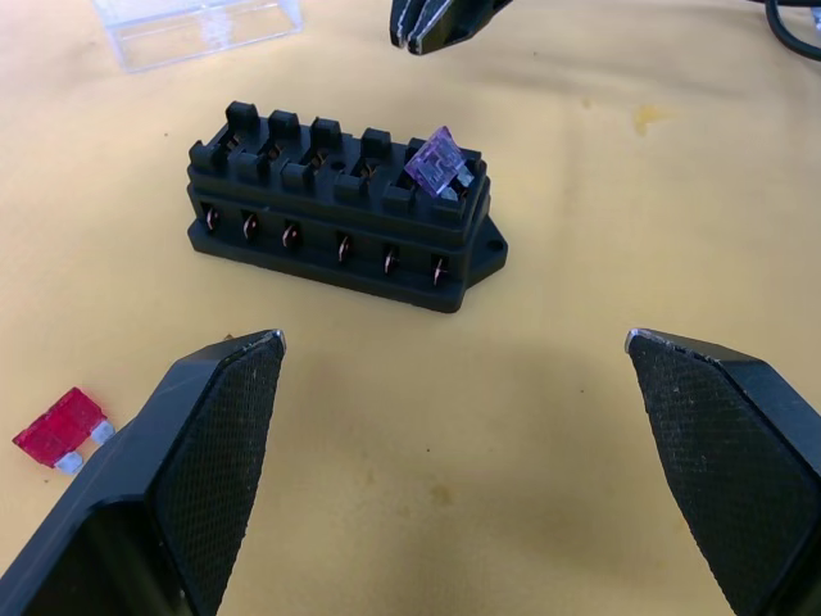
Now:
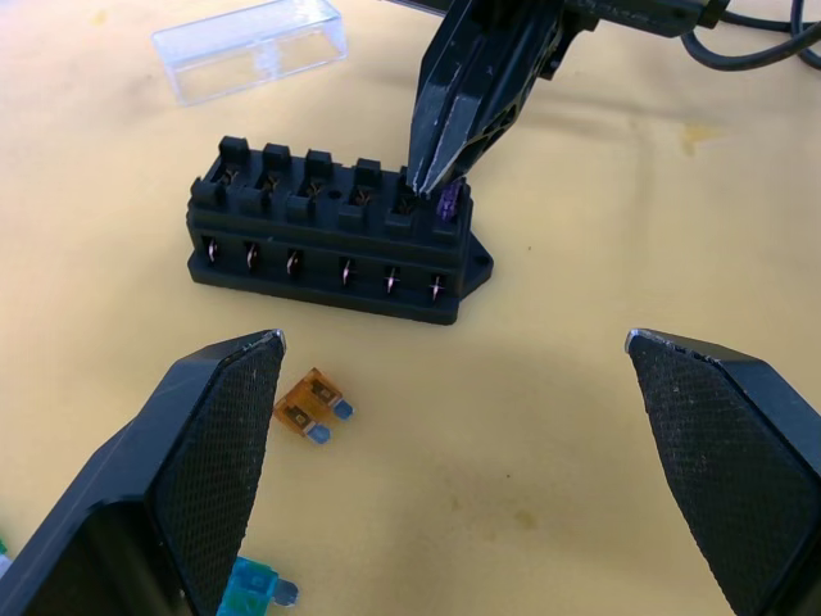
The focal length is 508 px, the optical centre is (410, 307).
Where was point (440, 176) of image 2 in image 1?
moved
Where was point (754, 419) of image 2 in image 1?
on the gripper
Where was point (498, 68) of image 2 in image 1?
moved
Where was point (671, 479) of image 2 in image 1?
on the gripper
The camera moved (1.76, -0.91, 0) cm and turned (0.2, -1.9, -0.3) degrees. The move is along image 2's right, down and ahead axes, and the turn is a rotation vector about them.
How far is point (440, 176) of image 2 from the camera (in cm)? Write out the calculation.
Match in image 1: it moved, so can't triangulate
Depth ≈ 16.0 cm
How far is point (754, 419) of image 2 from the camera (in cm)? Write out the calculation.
Match in image 1: it moves with the camera, so can't triangulate
Depth ≈ 6.6 cm
